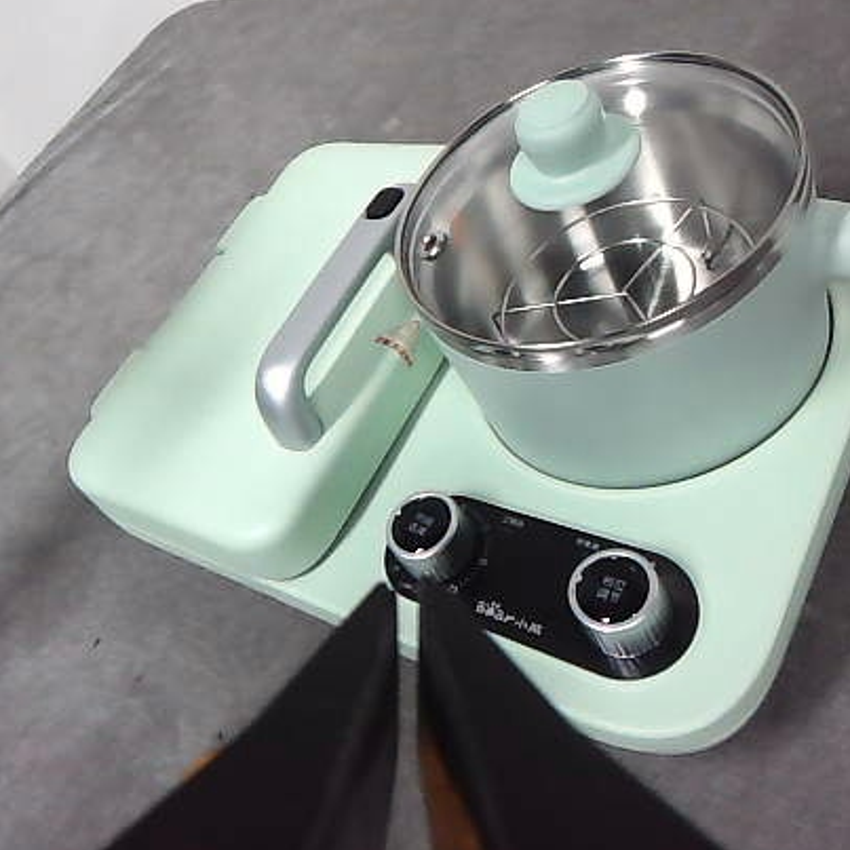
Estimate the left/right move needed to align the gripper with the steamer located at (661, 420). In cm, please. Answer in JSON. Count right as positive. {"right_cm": 9.3}
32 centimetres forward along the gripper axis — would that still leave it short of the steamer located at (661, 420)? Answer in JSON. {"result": false}
